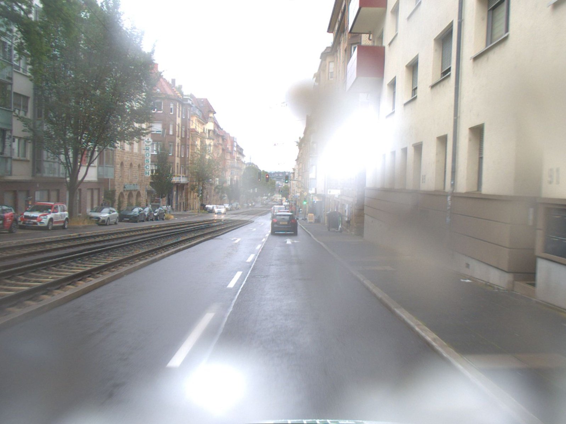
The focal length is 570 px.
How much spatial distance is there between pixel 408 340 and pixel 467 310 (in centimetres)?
198

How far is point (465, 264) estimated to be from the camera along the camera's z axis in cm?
1301

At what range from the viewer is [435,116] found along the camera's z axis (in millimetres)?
16233

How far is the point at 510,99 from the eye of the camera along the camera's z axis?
10.7 metres

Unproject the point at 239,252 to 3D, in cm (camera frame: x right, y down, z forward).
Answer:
(-159, 142, 2084)

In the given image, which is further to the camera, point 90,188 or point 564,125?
point 90,188

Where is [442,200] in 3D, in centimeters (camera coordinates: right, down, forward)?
(423, -30, 1505)

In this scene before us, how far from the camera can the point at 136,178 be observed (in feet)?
231

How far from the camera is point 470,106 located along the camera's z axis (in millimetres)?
13135

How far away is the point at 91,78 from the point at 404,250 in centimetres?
2567

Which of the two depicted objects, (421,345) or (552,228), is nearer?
(421,345)

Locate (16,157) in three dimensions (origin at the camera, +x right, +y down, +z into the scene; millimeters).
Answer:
(-18509, -3593, 39814)

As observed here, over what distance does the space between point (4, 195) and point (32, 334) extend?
1391 inches

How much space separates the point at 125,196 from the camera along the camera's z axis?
218 ft

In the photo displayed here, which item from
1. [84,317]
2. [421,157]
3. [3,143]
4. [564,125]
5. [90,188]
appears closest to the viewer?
[84,317]

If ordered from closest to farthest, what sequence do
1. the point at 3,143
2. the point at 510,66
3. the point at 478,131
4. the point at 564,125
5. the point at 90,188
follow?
1. the point at 564,125
2. the point at 510,66
3. the point at 478,131
4. the point at 3,143
5. the point at 90,188

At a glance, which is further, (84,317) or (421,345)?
(84,317)

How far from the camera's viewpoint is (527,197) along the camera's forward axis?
380 inches

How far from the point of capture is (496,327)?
733 cm

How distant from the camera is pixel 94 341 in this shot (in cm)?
656

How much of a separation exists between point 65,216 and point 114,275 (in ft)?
85.8

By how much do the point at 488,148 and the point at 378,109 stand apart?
661 inches

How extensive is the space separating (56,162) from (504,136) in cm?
4027
